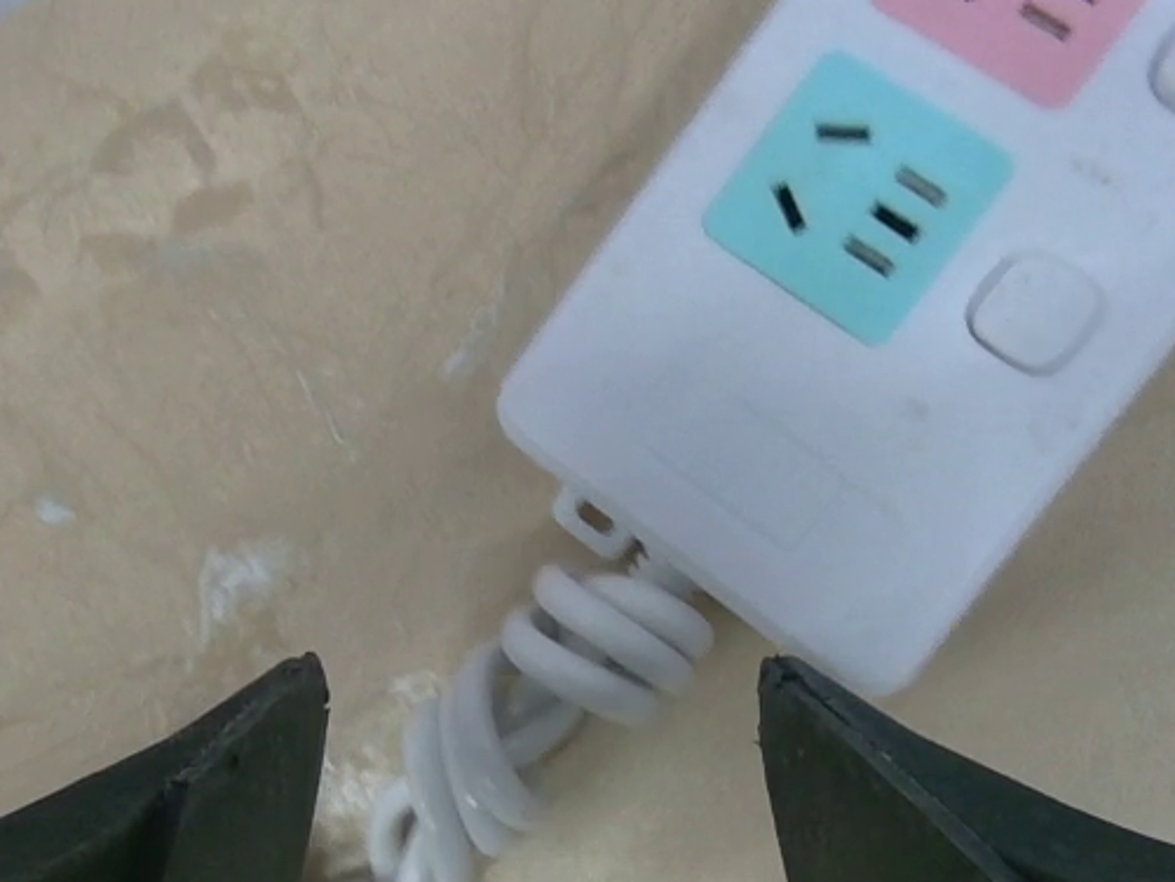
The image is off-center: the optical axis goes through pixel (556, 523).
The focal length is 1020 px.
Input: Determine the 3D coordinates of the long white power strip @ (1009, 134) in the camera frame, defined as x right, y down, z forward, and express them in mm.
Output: [67, -57, 149]
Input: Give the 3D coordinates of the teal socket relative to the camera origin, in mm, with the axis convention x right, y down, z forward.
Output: [46, -51, 153]
